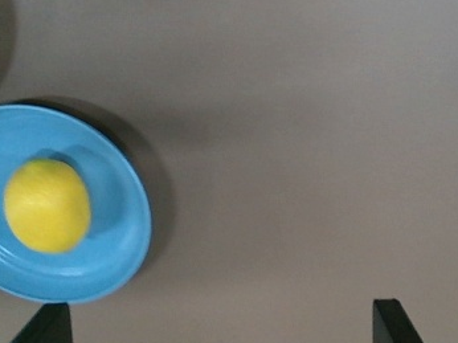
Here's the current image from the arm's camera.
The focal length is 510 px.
From the camera's view, which side of the gripper, right or left, is opposite the side the lemon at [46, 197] is on?
A) right
B) left
=> A
In a horizontally flipped, selfie-style version of this photo, is the lemon on the right or left?
A) left
B) right
=> B
